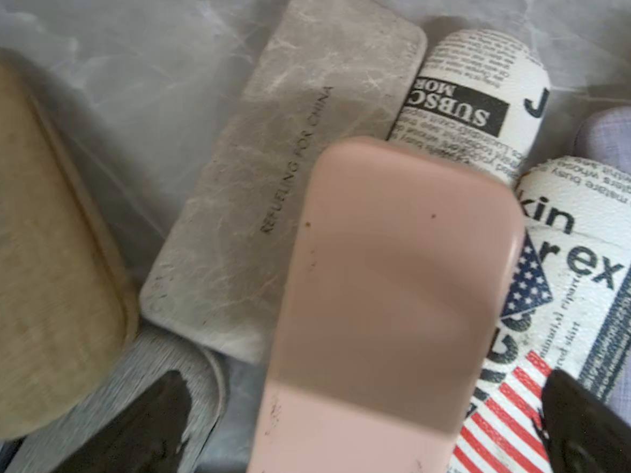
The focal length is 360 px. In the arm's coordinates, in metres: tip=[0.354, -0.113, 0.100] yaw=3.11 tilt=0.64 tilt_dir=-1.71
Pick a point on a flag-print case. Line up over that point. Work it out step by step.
Flag-print case: pixel (592, 271)
Going straight down, the gripper lands at: (357, 364)
Offset right in the picture: about 0.089 m
Offset up in the picture: about 0.027 m
Picture right, in the arm's axes = (cos(yaw), sin(yaw)) = (cos(3.11), sin(3.11)) = (-1.000, 0.032)
Picture up, in the arm's axes = (-sin(yaw), cos(yaw)) = (-0.032, -1.000)
Move = offset right * picture right + offset up * picture up = 0.089 * (-1.000, 0.032) + 0.027 * (-0.032, -1.000) = (-0.090, -0.024) m
New position = tip + move = (0.354, -0.113) + (-0.090, -0.024) = (0.264, -0.137) m
Distance to move = sqrt((-0.090)^2 + (-0.024)^2) = 0.093 m
Lined up before moving (within 0.02 m)? 0.093 >= 0.02, so no
